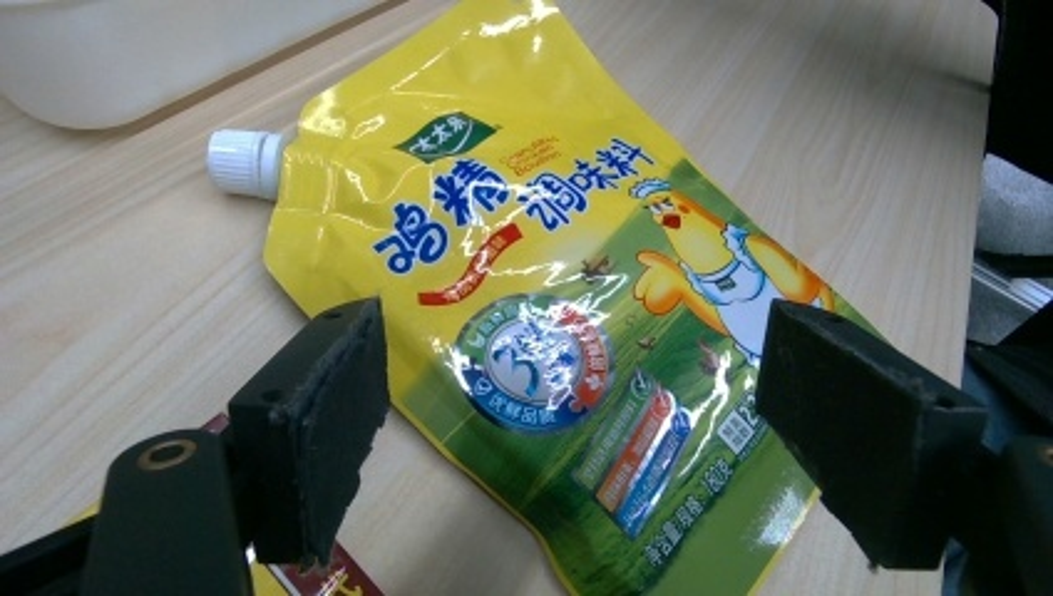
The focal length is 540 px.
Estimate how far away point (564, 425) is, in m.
0.14
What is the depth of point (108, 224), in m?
0.16
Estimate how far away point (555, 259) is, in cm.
16.4
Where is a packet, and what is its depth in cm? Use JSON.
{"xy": [495, 199], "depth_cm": 17.3}
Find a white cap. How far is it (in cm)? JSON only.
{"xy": [242, 150], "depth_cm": 16.4}
